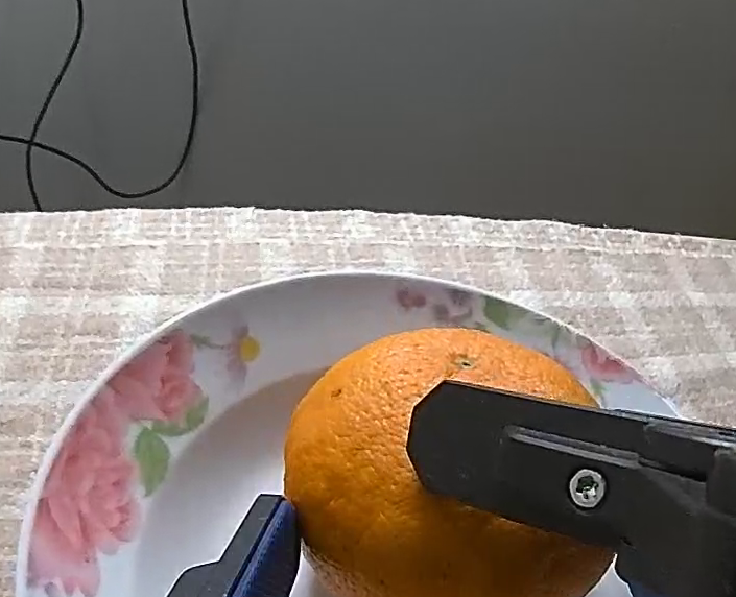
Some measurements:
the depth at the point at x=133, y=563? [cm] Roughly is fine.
approximately 13 cm

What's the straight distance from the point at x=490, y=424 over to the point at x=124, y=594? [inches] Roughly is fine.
approximately 4 in

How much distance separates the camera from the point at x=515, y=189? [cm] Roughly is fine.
approximately 63 cm

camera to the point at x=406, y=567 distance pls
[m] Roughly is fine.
approximately 0.10 m

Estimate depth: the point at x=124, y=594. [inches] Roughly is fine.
approximately 5 in

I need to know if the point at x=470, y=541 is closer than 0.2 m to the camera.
yes

